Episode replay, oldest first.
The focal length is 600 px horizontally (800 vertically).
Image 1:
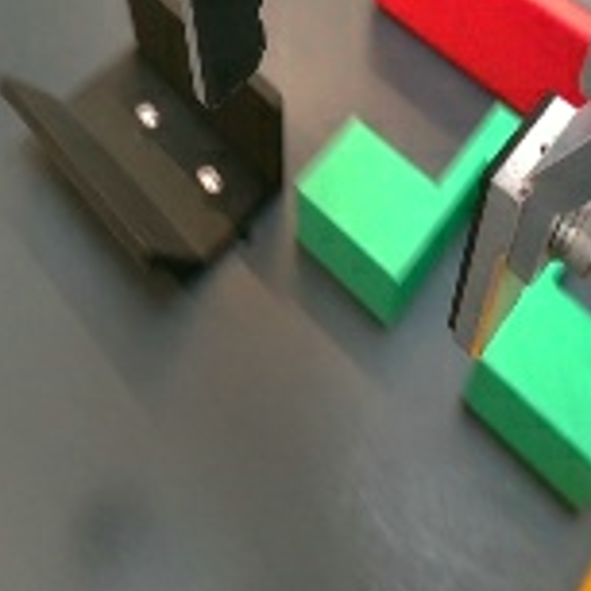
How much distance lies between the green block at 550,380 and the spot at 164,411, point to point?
about 164 mm
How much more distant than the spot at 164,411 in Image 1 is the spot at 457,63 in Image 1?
about 91 mm
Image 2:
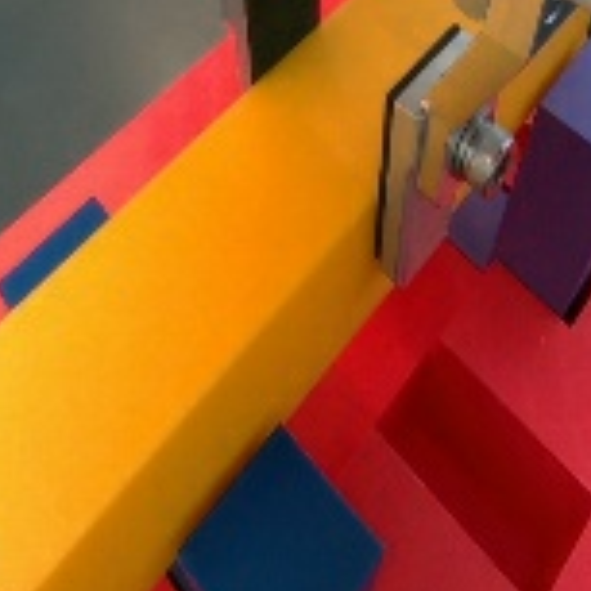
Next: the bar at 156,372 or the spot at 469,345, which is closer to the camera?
the bar at 156,372
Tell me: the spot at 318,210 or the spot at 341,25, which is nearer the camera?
the spot at 318,210
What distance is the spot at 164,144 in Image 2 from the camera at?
about 241 mm
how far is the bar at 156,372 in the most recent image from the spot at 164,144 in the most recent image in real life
about 147 mm
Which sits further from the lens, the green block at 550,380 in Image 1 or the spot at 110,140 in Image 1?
the spot at 110,140 in Image 1
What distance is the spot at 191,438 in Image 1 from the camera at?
about 264 mm
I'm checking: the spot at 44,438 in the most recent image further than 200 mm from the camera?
no
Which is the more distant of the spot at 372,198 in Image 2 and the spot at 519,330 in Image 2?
the spot at 519,330 in Image 2
